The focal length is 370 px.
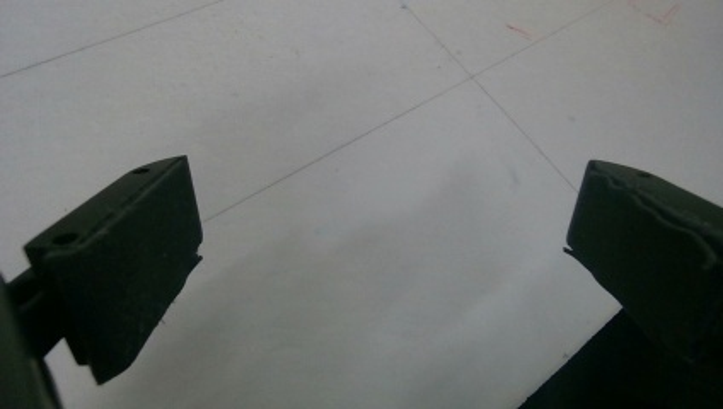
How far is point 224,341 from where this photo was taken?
115 millimetres

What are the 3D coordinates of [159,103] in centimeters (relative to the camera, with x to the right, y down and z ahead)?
(-7.9, -4.0, 14.4)

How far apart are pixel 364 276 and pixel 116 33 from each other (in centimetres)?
14.5

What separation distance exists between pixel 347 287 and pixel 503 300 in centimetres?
5.5

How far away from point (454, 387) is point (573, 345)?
46mm

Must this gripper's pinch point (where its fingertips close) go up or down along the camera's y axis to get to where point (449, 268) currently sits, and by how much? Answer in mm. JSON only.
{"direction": "down", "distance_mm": 27}

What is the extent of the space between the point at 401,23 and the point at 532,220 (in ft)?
0.357

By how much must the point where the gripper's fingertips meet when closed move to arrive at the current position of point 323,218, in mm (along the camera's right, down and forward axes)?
(-19, 10, 26)

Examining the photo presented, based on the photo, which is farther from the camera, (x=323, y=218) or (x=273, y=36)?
(x=273, y=36)

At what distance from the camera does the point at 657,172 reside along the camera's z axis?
0.158m

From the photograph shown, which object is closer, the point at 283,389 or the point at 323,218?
the point at 283,389

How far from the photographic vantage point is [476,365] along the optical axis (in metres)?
0.120

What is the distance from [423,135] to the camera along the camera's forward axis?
15.3cm

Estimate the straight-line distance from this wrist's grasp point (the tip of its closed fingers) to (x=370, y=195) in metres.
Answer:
0.032

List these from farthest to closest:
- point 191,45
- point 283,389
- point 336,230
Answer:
point 191,45, point 336,230, point 283,389

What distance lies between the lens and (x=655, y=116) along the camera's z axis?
17.1cm

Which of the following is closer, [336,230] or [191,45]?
[336,230]

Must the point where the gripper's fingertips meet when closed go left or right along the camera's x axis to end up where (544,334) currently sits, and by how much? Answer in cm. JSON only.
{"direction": "right", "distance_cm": 5.8}

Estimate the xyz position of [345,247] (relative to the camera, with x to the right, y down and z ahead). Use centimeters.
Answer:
(-0.6, 1.5, 13.1)

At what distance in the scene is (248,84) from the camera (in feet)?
0.500

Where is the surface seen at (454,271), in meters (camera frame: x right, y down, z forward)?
(0.033, 0.024, 0.132)

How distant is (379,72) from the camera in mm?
163

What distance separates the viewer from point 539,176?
15.1cm

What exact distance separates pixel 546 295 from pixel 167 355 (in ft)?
0.418

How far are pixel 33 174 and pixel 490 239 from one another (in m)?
0.164

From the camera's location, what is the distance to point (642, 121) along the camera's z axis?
0.169 meters

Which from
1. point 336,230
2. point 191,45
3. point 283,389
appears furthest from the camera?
point 191,45
